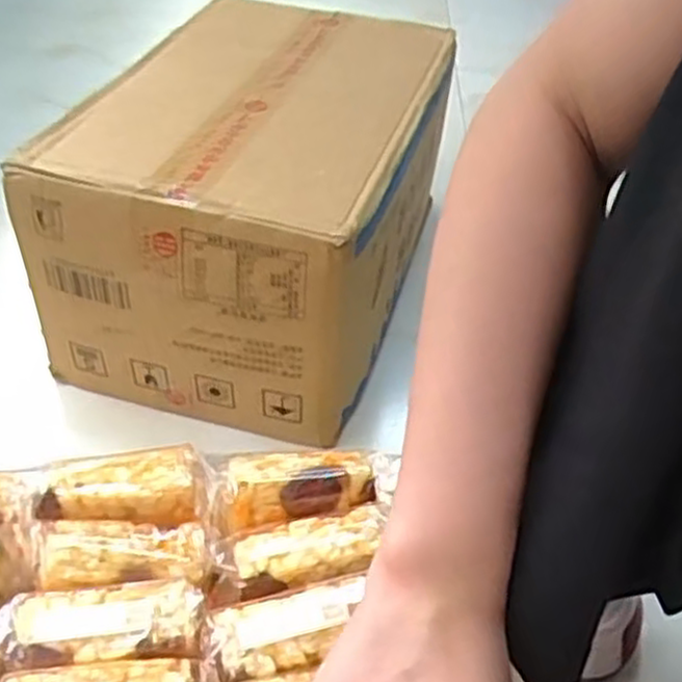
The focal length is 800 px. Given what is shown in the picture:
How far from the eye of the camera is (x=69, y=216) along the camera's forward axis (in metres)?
0.56

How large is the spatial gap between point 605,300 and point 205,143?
15.00 inches

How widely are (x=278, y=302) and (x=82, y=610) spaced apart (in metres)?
0.24

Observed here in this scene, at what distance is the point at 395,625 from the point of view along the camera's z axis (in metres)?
0.29

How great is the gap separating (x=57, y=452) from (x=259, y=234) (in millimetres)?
292

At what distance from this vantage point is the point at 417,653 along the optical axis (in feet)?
0.94

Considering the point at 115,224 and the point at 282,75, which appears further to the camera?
the point at 282,75

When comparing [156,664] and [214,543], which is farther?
[214,543]

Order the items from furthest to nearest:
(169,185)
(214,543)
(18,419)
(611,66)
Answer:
(18,419) → (169,185) → (214,543) → (611,66)

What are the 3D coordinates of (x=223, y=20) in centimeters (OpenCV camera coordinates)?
(-11.6, -31.4, 77.5)

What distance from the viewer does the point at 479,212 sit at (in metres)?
0.33

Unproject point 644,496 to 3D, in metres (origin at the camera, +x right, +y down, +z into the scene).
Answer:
(0.102, 0.052, 0.269)

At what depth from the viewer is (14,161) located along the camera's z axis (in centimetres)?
56.8

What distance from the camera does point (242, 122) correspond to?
2.028ft

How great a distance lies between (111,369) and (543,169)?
1.368 ft

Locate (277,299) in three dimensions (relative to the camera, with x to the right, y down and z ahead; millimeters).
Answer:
(-43, -28, 537)

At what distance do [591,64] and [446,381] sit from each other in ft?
0.44

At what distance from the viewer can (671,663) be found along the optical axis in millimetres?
507

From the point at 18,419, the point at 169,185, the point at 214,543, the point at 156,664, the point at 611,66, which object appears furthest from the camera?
the point at 18,419

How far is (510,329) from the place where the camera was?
1.035 feet

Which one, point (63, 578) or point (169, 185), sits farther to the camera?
point (169, 185)

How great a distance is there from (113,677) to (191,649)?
0.03 m

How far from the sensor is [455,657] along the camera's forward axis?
0.29 metres
